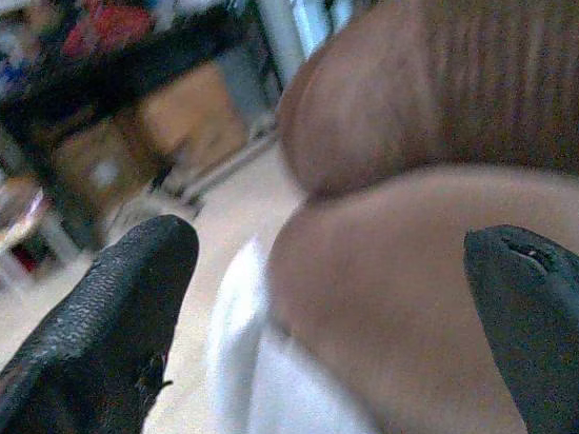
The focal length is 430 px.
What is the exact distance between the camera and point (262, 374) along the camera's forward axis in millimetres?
665

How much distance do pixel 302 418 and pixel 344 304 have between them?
6.38 inches

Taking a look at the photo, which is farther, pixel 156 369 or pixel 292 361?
pixel 292 361

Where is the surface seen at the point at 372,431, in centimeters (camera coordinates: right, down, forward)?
(10.3, 26.6, 53.5)

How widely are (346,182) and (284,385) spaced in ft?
1.37

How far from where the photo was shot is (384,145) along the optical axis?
0.86 metres

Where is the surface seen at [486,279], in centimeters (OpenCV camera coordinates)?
(4.3, 1.4, 9.3)

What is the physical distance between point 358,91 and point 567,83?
35.1 cm

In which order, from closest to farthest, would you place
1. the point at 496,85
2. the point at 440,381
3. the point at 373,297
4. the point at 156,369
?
the point at 156,369 → the point at 440,381 → the point at 373,297 → the point at 496,85

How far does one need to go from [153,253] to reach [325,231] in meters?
0.71

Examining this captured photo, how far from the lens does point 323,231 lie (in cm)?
78.8

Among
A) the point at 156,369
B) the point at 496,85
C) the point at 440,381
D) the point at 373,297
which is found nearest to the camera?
the point at 156,369

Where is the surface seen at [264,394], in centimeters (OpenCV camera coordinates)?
(-3.7, 26.6, 64.7)

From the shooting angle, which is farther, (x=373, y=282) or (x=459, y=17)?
(x=459, y=17)

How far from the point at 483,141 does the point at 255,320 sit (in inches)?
21.21

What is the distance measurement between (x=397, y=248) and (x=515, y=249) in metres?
0.60

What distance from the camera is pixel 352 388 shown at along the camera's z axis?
56.6cm

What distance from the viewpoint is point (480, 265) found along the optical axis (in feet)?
0.32

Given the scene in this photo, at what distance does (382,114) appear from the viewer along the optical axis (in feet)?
2.77

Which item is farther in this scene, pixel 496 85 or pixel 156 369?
pixel 496 85

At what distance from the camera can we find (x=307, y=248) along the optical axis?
76.3 centimetres

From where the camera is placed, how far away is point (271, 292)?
30.12 inches

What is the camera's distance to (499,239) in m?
0.09
